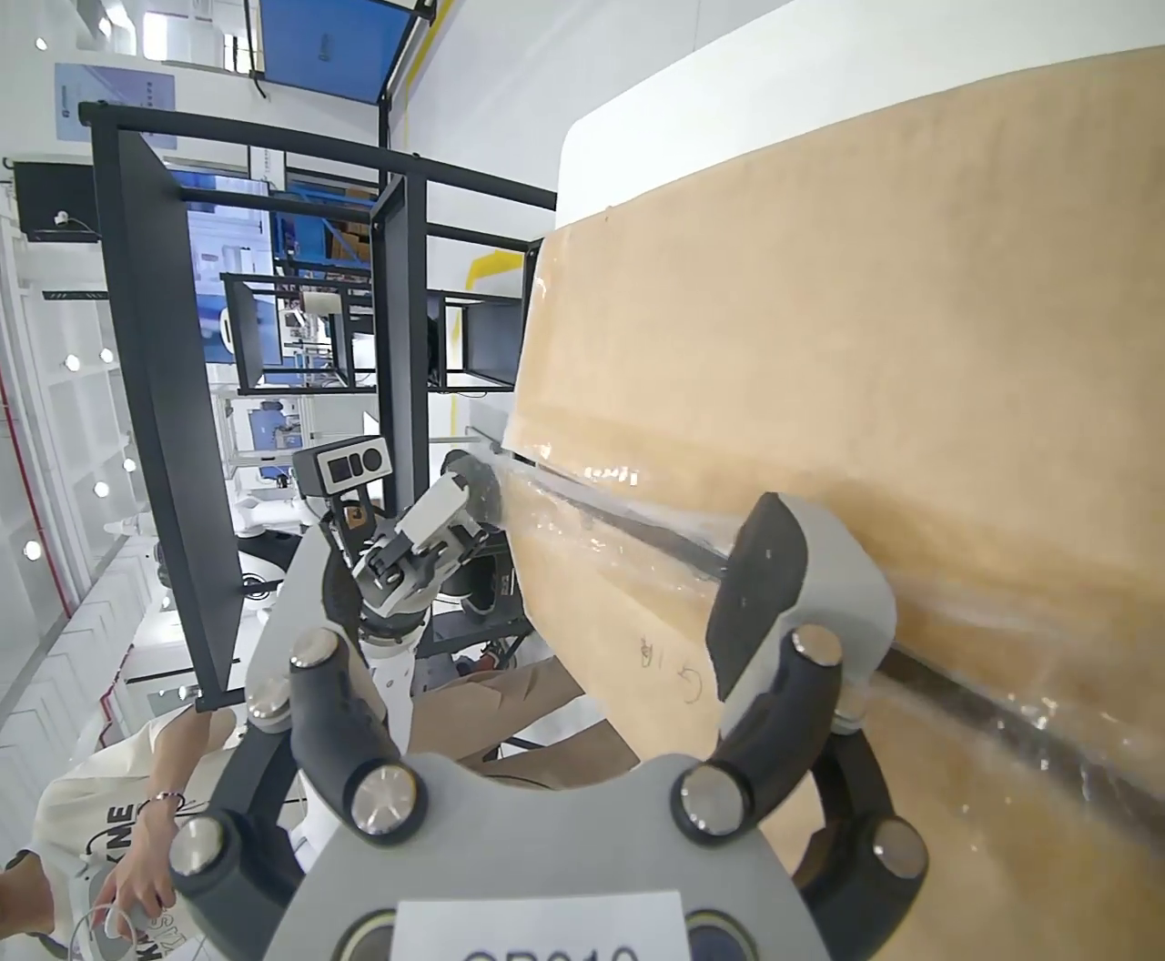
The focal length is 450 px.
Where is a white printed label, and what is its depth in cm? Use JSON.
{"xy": [612, 925], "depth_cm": 4.6}
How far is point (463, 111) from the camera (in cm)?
186.8
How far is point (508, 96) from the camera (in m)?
1.567
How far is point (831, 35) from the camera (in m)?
0.235
